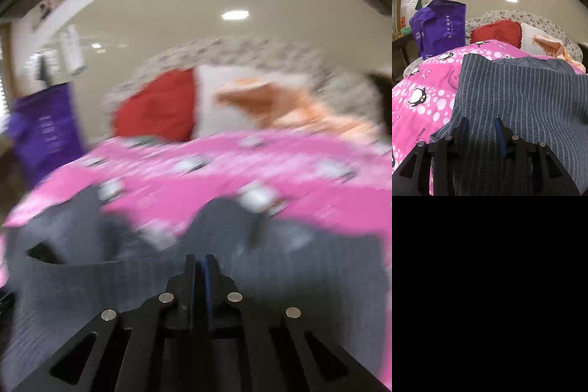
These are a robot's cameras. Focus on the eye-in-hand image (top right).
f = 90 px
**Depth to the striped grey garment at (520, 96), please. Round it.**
It's 13 cm away.

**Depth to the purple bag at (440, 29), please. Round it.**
It's 31 cm away.

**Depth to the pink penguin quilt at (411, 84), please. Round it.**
It's 16 cm away.

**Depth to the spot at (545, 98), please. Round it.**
It's 13 cm away.

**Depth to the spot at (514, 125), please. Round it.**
It's 11 cm away.

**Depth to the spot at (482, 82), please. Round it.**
It's 12 cm away.

